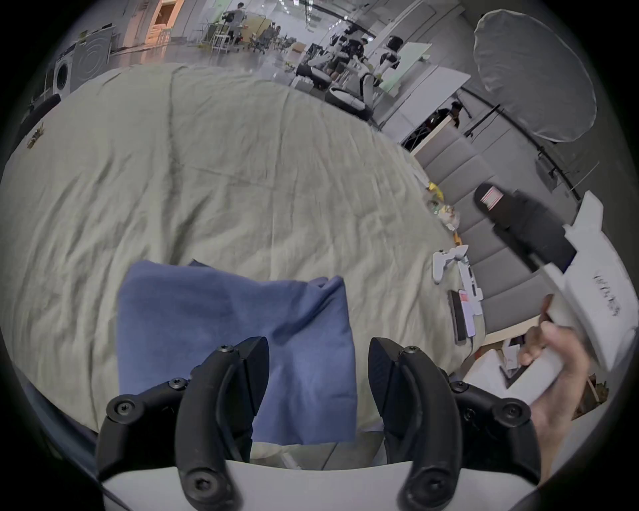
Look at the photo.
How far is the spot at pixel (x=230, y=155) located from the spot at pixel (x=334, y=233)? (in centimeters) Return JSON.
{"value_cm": 23.5}
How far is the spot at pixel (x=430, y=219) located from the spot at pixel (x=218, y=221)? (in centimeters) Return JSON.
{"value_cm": 67.4}
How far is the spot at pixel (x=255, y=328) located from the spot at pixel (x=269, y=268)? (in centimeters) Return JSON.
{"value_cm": 7.8}
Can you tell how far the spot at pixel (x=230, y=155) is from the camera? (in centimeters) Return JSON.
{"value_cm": 28.1}
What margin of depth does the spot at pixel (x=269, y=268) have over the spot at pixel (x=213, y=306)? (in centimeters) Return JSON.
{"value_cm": 6.3}
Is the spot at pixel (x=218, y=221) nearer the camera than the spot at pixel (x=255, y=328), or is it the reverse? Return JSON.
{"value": "spot at pixel (x=255, y=328)"}
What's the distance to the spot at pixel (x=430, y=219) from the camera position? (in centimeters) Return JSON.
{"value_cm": 61.7}
